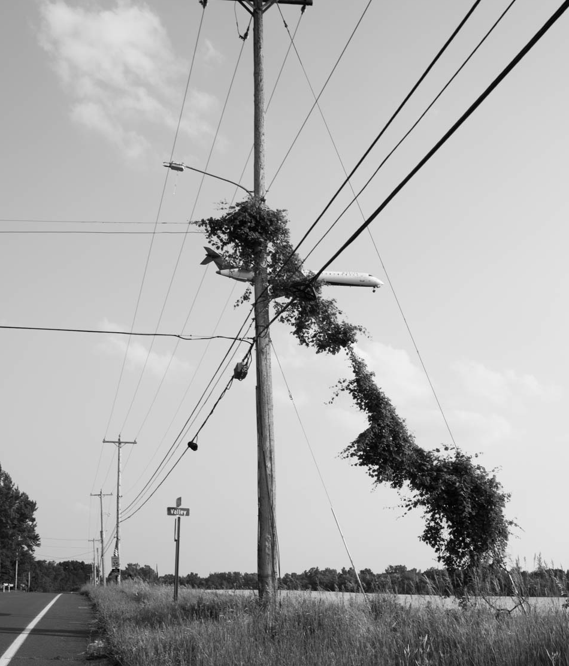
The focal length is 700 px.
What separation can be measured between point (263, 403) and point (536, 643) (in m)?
8.57

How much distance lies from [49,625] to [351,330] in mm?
10387

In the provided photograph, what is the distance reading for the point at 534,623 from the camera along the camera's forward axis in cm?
690

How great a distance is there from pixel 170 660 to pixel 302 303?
32.3ft

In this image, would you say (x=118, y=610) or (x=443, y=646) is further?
(x=118, y=610)

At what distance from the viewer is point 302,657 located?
282 inches

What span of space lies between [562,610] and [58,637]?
436 inches

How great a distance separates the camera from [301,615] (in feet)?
35.1

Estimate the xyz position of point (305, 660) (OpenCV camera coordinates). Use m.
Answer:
(0.21, 3.27, 7.00)

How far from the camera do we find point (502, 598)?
329 inches

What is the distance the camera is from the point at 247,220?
1561 cm

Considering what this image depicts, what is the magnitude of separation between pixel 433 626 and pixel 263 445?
21.4 ft

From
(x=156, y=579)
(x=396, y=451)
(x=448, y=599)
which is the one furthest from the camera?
(x=156, y=579)

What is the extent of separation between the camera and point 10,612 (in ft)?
70.2

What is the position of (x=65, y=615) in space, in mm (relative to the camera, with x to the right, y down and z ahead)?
(-6416, 8296, 20619)

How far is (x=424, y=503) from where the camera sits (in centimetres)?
2158

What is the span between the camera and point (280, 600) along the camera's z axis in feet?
41.6

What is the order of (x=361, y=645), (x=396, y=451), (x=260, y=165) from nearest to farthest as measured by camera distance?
(x=361, y=645) < (x=260, y=165) < (x=396, y=451)

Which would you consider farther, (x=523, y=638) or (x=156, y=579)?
(x=156, y=579)

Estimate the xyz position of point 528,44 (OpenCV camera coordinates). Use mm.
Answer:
(1964, -2320, 5575)

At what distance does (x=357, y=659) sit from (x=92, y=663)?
5484mm

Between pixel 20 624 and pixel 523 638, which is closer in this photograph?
pixel 523 638

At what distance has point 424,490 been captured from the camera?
21.4 m
